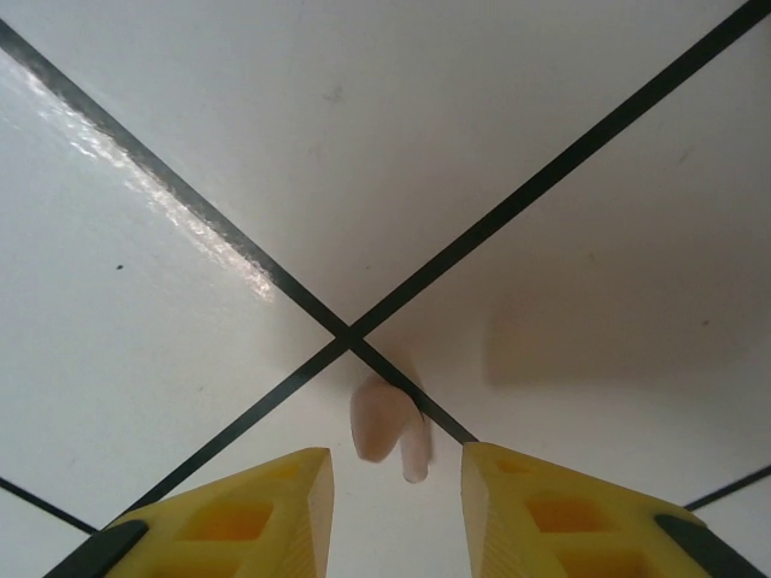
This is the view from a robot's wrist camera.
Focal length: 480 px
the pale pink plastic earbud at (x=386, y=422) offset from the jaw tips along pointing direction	1.1 cm.
